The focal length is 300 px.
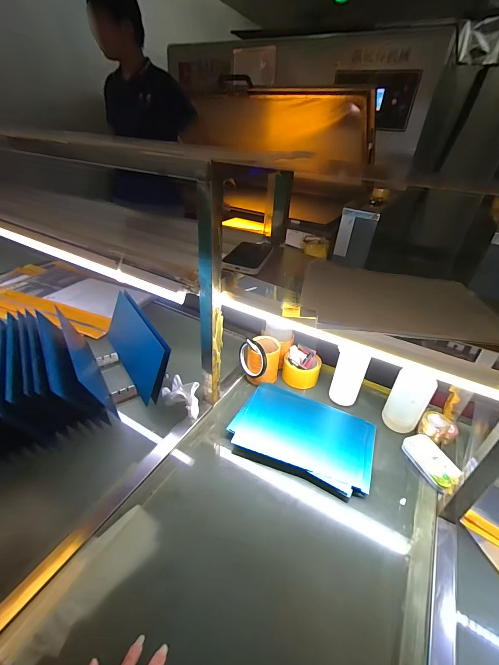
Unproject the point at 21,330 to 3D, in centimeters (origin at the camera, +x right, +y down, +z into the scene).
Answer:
(-45.5, -0.5, 60.2)

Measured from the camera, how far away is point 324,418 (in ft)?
2.203

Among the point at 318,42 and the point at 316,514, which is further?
the point at 318,42

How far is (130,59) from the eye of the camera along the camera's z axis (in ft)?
4.640

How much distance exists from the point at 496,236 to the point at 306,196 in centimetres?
88.2

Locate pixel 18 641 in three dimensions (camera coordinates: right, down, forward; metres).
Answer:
(-0.273, 0.365, 0.357)

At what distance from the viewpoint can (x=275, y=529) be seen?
486 millimetres

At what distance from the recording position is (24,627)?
367mm

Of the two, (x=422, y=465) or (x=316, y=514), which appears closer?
(x=316, y=514)

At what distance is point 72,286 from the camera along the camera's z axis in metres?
1.085

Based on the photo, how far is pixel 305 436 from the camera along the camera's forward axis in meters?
0.634

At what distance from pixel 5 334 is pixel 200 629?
1.958 ft

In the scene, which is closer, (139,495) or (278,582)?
(278,582)

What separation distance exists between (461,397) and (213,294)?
60.9cm

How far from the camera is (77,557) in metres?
0.430

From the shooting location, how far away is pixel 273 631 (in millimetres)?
420

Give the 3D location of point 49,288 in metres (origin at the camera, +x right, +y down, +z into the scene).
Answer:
(-0.653, -0.145, 0.986)

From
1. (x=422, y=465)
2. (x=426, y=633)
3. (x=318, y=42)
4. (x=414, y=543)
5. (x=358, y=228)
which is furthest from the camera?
(x=318, y=42)

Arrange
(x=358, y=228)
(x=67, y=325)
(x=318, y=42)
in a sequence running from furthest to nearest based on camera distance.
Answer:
(x=318, y=42), (x=358, y=228), (x=67, y=325)

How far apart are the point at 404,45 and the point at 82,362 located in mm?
1929

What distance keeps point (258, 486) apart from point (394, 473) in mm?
276

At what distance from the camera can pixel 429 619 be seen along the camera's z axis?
0.414 metres

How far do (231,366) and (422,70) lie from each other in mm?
1728
